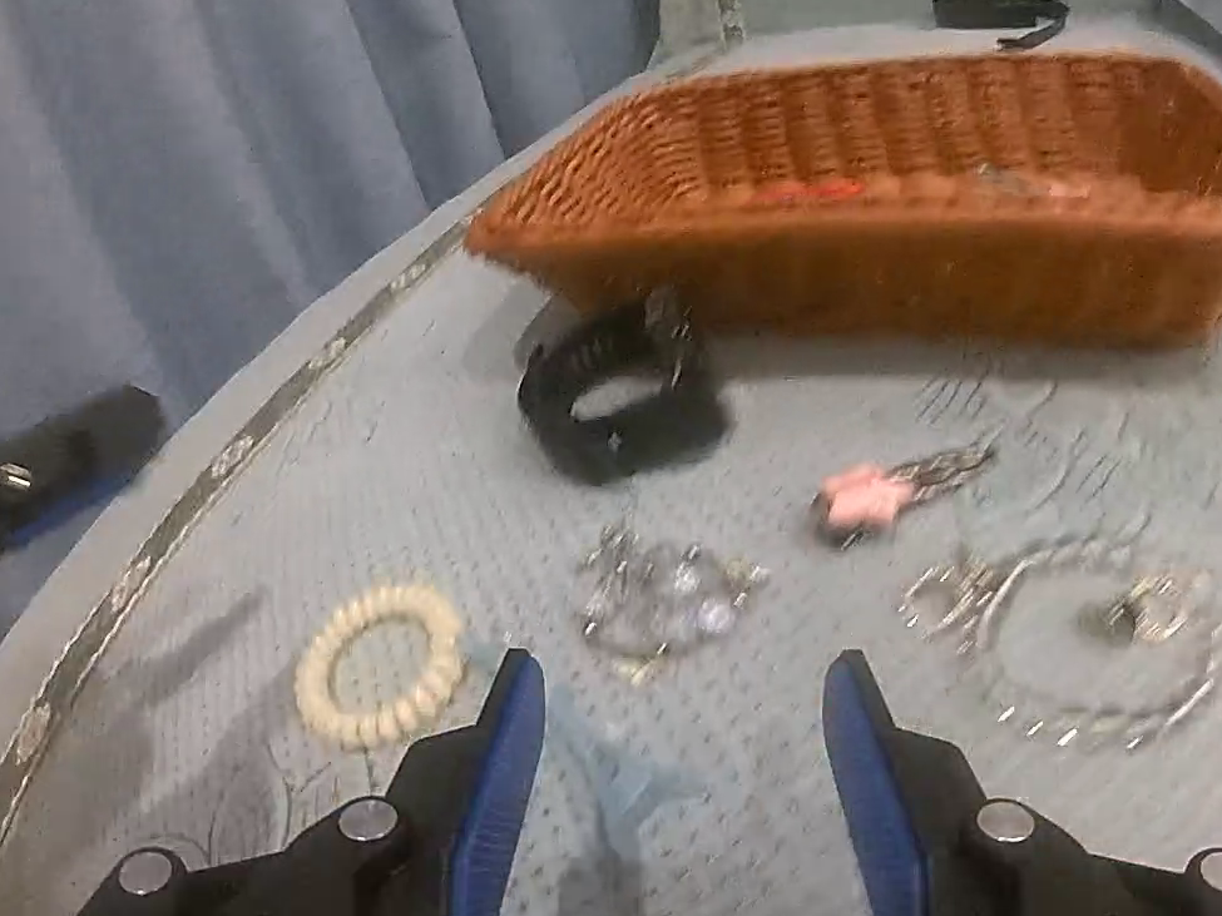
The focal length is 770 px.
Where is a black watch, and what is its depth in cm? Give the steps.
Location: (674, 424)
Opposite edges: (532, 432), (707, 361)
Span in the image = sqrt((707 - 532)**2 + (432 - 361)**2) = 189 px
Real span ~ 5.8 cm
Depth = focal length * real span / span in the image = 770 * 5.8 / 189 = 23.6 cm
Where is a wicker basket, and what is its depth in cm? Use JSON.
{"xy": [966, 242], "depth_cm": 19.0}
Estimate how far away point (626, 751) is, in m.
0.164
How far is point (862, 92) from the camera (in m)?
0.330
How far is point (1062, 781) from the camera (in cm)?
13.1
